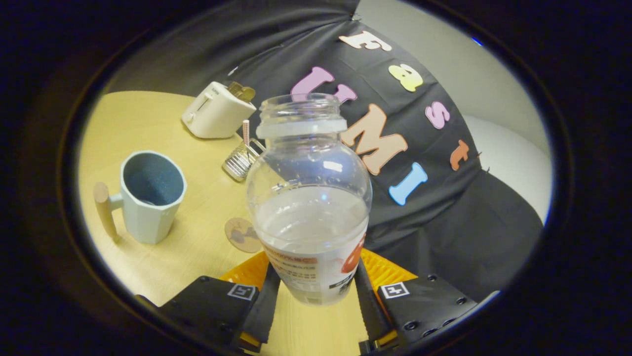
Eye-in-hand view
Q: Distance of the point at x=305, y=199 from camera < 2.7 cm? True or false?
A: false
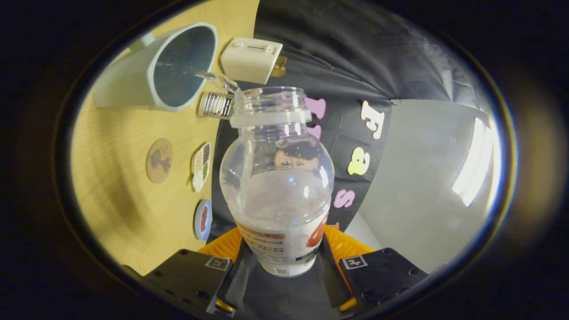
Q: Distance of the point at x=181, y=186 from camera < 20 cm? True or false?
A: false
